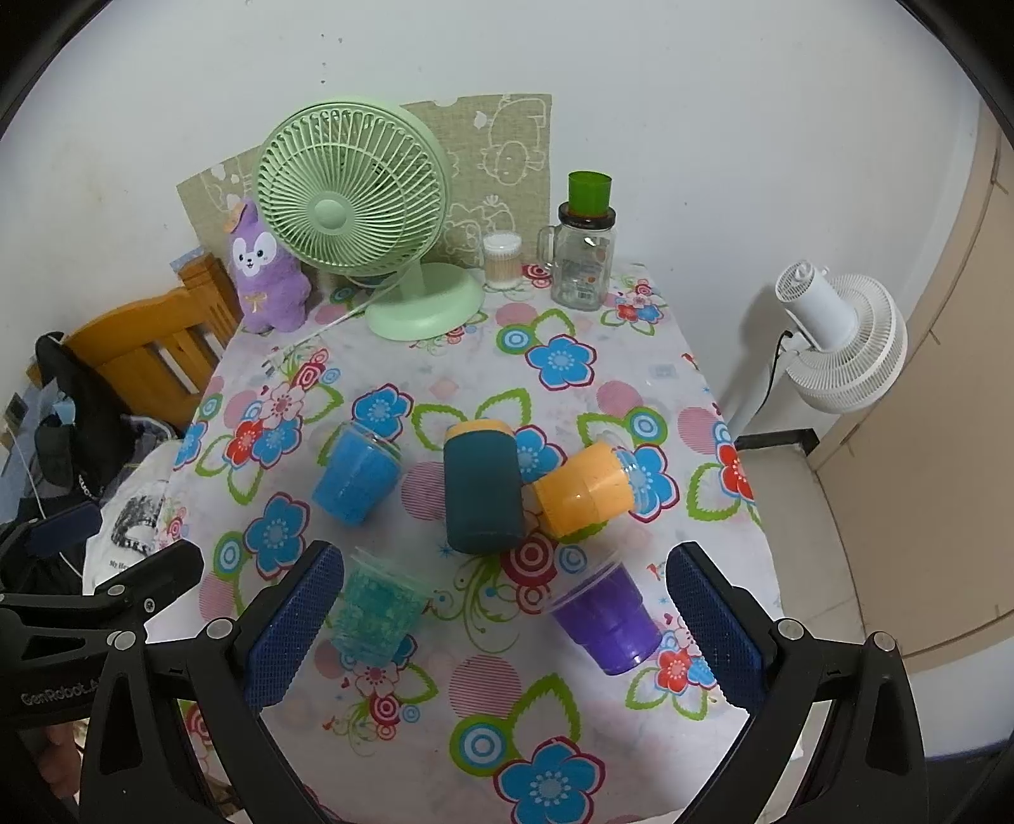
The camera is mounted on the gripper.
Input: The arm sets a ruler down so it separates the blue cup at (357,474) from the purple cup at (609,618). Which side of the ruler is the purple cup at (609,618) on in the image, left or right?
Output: right
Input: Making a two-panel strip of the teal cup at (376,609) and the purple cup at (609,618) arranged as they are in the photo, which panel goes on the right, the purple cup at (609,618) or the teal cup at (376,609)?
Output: the purple cup
